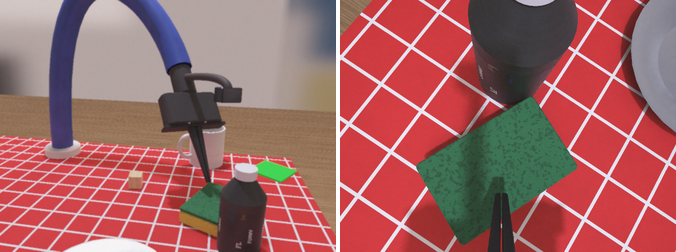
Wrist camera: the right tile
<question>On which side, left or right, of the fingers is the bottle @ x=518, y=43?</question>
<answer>right</answer>
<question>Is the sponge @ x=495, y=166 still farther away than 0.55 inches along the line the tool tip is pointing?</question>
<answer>yes</answer>
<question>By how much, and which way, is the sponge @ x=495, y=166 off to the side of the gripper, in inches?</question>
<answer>left 0.2</answer>
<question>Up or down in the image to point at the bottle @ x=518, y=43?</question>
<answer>up</answer>
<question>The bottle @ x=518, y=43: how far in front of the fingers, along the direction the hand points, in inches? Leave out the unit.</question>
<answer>0.6</answer>
